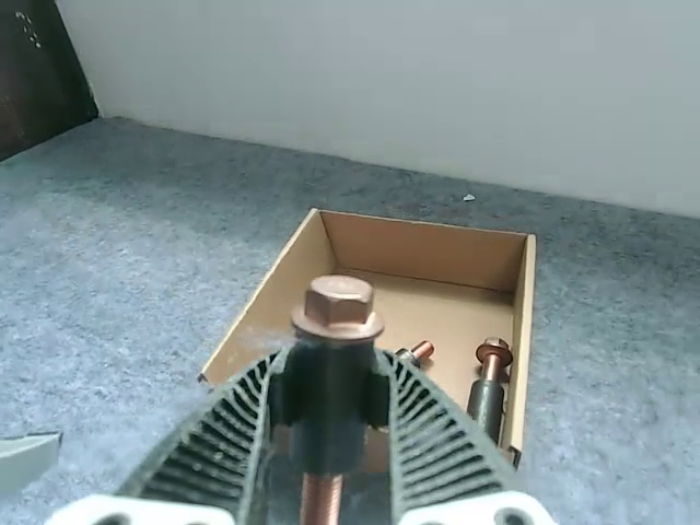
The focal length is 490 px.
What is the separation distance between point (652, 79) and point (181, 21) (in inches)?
17.70

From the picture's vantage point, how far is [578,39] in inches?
14.18

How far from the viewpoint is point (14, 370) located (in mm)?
325

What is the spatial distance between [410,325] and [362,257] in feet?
0.22

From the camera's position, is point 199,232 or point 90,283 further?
point 199,232

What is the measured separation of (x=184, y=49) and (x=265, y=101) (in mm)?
110

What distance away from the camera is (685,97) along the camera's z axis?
34.9cm

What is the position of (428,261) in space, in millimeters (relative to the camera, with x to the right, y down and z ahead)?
(47, -1, 346)

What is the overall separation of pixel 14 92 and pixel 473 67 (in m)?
0.54

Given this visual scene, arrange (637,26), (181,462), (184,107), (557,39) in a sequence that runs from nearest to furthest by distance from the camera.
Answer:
(181,462), (637,26), (557,39), (184,107)

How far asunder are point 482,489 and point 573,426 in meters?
0.21

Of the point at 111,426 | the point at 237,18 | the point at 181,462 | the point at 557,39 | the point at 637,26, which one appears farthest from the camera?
the point at 237,18

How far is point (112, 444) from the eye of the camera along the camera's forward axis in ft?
0.90

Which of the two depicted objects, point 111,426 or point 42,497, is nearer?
point 42,497

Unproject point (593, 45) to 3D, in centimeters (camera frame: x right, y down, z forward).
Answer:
(16.7, -15.7, 35.8)

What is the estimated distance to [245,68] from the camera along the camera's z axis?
51.8cm

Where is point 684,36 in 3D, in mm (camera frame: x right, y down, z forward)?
(216, -152, 329)

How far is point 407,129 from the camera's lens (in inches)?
18.48

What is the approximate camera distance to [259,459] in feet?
0.28

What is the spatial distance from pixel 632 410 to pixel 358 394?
21.6cm

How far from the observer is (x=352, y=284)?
4.26 inches

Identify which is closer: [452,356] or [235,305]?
[452,356]

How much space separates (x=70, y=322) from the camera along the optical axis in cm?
35.9
